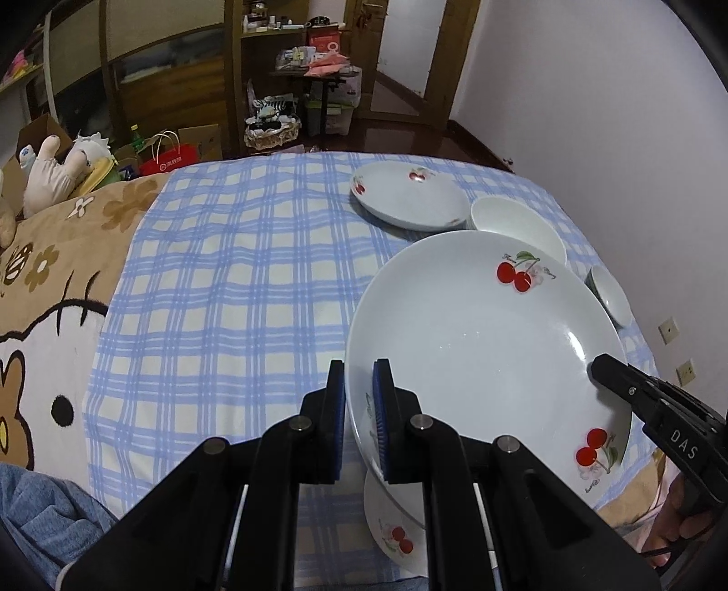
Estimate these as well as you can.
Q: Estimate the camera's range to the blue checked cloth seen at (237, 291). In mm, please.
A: 294 mm
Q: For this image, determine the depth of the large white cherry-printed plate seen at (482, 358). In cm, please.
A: 15.3 cm
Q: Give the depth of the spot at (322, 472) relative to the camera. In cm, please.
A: 6.5 cm
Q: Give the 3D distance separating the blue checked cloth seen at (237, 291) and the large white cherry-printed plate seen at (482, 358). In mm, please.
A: 256 mm
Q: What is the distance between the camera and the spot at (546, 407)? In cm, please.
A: 14.1 cm
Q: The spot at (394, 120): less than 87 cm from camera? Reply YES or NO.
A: NO
